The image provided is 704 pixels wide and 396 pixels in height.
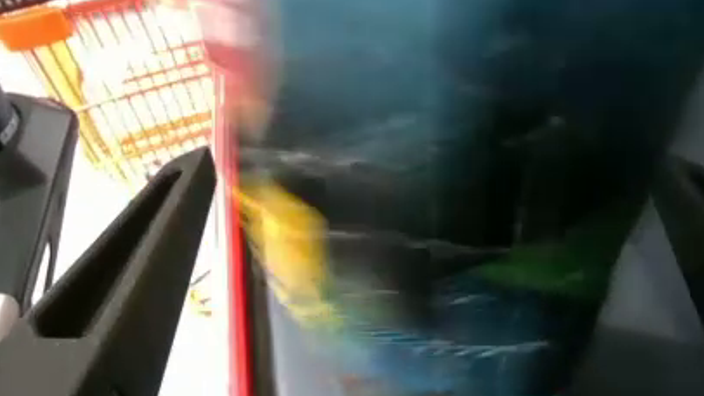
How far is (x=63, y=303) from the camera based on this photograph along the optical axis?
8.6 centimetres

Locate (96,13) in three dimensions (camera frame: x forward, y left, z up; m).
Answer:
(0.695, 0.304, 0.221)

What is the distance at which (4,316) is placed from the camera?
0.370 metres

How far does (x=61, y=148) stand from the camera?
1.556 feet

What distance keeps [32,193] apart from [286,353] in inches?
12.83

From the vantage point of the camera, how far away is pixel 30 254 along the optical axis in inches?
16.06

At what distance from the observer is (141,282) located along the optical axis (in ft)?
0.295

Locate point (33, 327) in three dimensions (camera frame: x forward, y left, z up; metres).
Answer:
(0.081, 0.043, -0.018)

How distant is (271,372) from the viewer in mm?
204

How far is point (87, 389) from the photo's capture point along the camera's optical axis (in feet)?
0.246

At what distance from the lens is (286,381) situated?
0.201m

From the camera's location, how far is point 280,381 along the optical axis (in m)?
0.201

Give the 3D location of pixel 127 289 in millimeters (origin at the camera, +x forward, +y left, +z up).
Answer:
(87, 33, -13)
